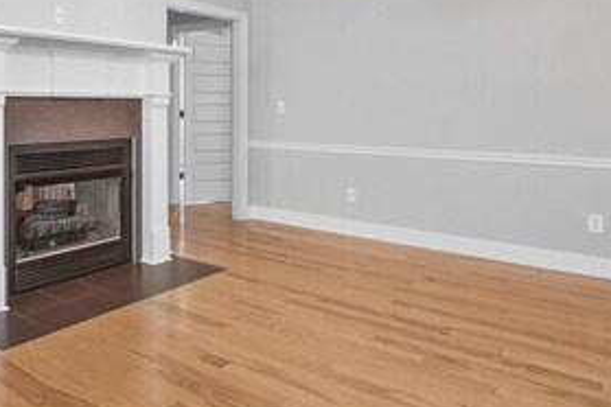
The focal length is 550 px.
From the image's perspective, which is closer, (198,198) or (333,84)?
(333,84)

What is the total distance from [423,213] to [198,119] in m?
2.84

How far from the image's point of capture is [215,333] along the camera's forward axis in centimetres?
302

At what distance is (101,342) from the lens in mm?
2777

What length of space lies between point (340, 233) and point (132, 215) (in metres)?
2.10

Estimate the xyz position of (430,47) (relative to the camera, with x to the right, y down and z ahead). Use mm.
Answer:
(988, -1339, 4833)

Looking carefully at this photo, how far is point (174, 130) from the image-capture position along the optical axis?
6.48 metres

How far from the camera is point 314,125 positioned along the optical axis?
17.8 feet

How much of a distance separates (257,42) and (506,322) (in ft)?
11.0

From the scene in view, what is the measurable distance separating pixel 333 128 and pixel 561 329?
97.1 inches

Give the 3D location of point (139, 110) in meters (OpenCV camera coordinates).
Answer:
(-1.27, -0.70, 3.96)

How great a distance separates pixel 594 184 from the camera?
455 cm

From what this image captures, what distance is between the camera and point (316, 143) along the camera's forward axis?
214 inches

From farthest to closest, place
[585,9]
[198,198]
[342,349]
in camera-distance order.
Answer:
[198,198], [585,9], [342,349]

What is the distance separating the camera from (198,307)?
3.36m

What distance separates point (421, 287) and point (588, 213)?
1.41 metres

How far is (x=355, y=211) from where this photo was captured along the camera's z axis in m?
5.37

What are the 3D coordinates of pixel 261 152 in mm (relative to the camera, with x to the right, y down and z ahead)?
(-485, -543, 5699)

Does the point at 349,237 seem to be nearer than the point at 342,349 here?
No

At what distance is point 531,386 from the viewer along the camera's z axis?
286 cm

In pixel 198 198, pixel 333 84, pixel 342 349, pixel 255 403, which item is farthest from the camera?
pixel 198 198

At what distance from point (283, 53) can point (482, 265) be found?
2.51m

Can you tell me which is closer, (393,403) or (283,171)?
(393,403)
